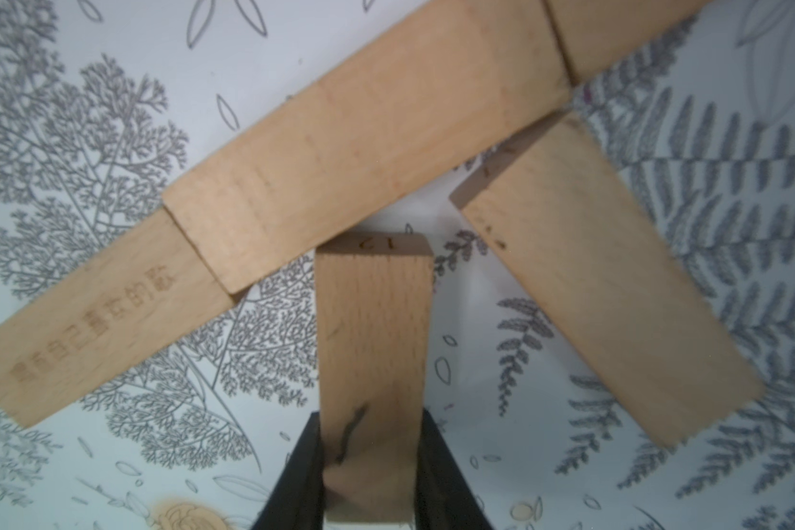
> Am I, at my fingertips, closer than 2 cm to the tan block located at (372, 334)?
No.
